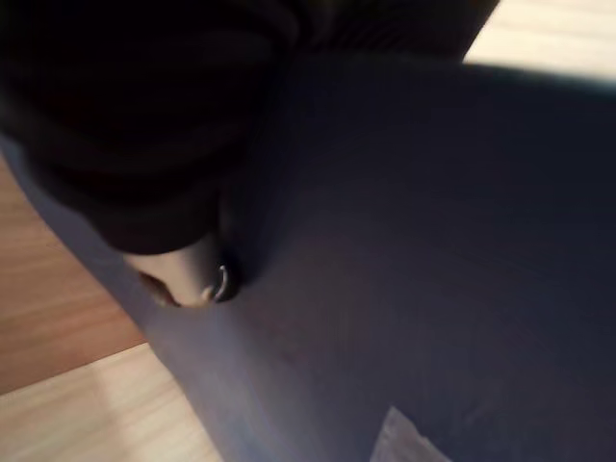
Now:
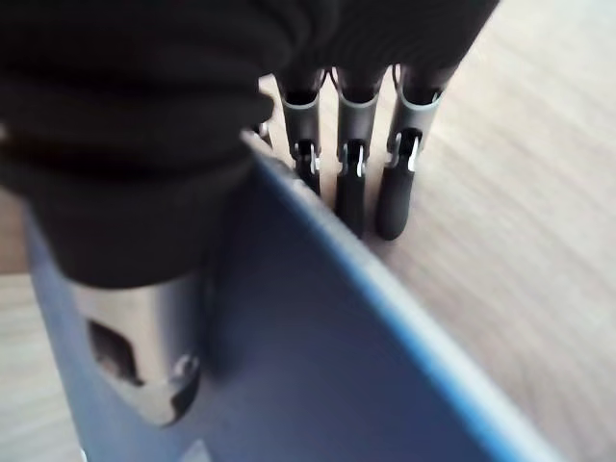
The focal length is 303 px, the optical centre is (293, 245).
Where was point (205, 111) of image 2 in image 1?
on the gripper
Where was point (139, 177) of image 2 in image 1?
on the gripper
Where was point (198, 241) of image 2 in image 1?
on the gripper
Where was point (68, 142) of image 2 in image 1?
on the gripper
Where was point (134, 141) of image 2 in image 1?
on the gripper
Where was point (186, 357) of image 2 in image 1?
on the gripper
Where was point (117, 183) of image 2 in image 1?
on the gripper
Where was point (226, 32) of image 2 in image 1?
on the gripper
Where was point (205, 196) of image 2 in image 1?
on the gripper
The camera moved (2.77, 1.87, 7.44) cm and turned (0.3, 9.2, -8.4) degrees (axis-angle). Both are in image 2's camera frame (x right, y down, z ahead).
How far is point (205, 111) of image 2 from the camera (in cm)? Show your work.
Same point in image 1: it moves with the camera, so can't triangulate
Depth ≈ 6.5 cm
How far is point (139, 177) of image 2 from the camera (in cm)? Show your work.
Same point in image 1: it moves with the camera, so can't triangulate
Depth ≈ 6.7 cm
